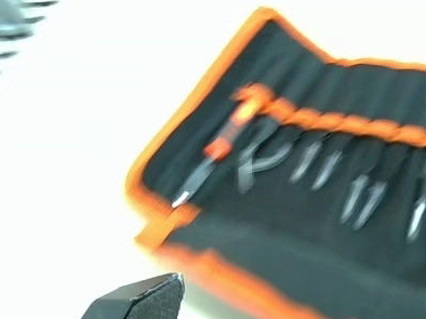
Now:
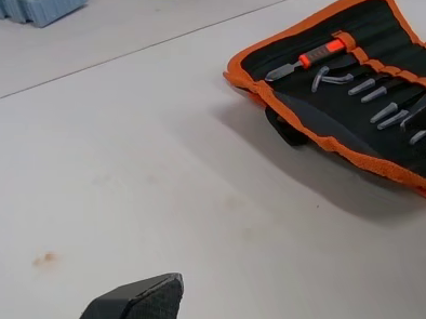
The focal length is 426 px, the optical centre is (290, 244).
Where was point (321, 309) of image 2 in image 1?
out of view
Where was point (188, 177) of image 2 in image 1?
out of view
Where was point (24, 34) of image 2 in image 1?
out of view
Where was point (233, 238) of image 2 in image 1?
out of view
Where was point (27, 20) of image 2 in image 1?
out of view
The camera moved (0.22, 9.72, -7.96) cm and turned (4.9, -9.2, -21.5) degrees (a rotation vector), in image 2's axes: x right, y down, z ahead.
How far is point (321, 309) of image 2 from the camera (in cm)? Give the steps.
Same point in image 1: out of view, so can't triangulate
Depth ≈ 18.1 cm
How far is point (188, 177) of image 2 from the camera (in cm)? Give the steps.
Same point in image 1: out of view, so can't triangulate
Depth ≈ 23.6 cm
